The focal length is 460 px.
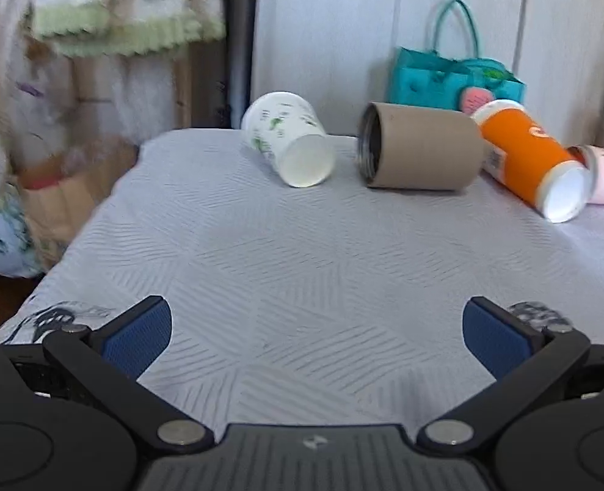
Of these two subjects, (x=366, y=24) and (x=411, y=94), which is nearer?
(x=411, y=94)

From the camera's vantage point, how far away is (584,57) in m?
1.030

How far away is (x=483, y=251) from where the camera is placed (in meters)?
0.318

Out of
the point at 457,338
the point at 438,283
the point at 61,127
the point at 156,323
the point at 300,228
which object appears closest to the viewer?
the point at 156,323

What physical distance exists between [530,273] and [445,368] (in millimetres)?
126

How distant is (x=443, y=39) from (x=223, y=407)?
105.4 cm

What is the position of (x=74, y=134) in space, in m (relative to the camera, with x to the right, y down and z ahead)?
(-0.674, -0.313, 1.201)

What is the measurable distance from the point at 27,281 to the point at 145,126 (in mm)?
608

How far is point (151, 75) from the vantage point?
3.200 ft

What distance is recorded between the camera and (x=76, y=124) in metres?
1.180

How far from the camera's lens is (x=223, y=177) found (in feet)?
1.281

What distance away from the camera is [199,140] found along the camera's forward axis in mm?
464

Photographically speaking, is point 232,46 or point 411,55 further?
point 232,46

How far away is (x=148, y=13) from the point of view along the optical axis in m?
0.659

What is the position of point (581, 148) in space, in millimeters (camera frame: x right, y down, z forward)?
(287, -92, 398)

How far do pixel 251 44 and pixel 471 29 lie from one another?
1.726 ft

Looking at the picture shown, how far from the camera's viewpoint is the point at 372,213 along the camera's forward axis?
359 millimetres

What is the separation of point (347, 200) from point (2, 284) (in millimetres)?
1224

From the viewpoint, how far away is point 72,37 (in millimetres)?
628

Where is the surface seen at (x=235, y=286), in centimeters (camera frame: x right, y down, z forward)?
(-3.8, 2.4, 26.2)

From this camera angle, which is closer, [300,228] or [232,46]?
[300,228]

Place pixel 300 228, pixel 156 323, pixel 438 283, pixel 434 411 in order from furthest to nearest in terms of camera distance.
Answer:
1. pixel 300 228
2. pixel 438 283
3. pixel 434 411
4. pixel 156 323

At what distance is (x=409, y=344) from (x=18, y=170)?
142.9 cm
